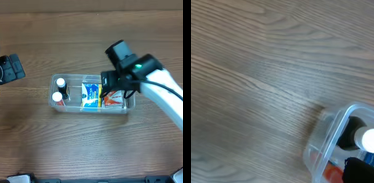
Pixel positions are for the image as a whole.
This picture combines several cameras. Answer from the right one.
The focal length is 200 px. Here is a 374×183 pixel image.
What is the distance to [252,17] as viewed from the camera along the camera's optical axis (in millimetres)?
351

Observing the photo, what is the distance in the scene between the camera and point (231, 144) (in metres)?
0.341

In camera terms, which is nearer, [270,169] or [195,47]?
[195,47]

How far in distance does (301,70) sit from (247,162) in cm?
19.0

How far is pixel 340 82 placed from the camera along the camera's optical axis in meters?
0.379

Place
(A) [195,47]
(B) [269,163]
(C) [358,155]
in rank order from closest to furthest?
(A) [195,47], (B) [269,163], (C) [358,155]

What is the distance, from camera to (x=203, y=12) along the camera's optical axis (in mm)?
335

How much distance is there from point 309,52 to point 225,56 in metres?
0.149

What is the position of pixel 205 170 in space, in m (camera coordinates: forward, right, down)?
(0.332, -0.135, 0.139)

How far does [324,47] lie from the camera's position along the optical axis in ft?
1.227

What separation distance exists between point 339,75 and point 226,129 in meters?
0.221

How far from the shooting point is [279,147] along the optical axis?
1.172ft

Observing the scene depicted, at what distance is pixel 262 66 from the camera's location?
35.3 centimetres

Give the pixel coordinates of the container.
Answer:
[326, 135]

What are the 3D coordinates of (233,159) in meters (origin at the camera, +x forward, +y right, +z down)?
(0.342, -0.087, 0.121)

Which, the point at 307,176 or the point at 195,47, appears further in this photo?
the point at 307,176

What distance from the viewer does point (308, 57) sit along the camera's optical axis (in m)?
0.368

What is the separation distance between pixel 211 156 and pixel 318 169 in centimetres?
18.0
